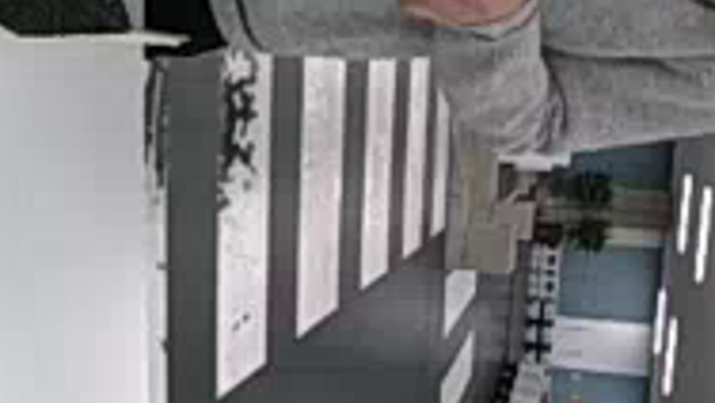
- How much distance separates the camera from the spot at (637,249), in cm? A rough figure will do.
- 1446 cm
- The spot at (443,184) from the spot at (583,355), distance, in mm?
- 9496 mm
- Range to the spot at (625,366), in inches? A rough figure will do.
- 570 in
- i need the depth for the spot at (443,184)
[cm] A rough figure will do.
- 636 cm
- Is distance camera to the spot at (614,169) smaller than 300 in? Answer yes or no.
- no
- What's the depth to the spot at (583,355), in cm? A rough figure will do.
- 1470 cm
